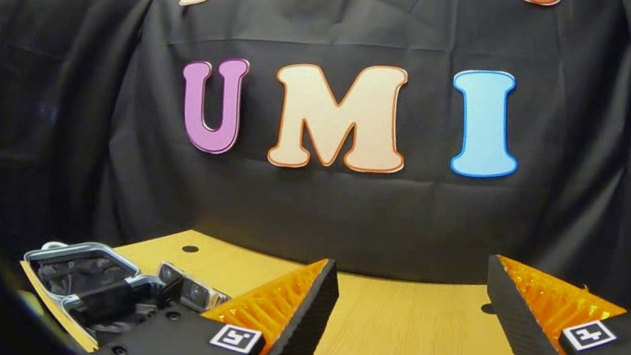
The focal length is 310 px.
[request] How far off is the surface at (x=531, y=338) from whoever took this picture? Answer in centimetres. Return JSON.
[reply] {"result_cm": 7.2}
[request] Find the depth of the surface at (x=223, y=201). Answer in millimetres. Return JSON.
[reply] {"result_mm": 978}
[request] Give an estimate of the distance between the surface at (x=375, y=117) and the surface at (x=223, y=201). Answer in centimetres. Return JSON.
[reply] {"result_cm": 57.8}
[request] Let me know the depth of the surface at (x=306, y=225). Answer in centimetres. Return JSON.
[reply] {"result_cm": 89.3}
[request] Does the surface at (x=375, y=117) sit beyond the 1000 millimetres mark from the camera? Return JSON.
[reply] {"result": false}
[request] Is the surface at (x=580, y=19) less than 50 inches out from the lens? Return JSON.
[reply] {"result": true}
